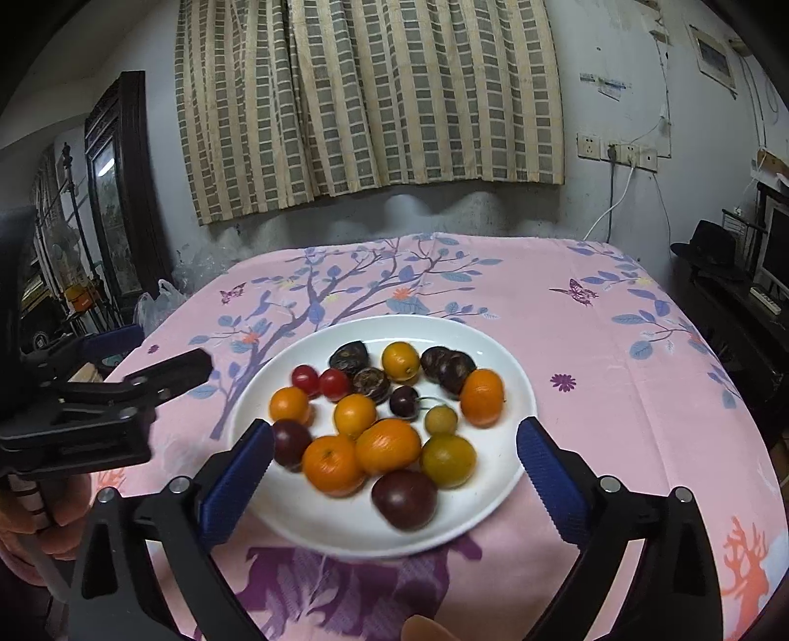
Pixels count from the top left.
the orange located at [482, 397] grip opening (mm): 36
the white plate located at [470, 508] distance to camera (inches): 7
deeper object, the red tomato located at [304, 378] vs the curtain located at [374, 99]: curtain
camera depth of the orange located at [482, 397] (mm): 218
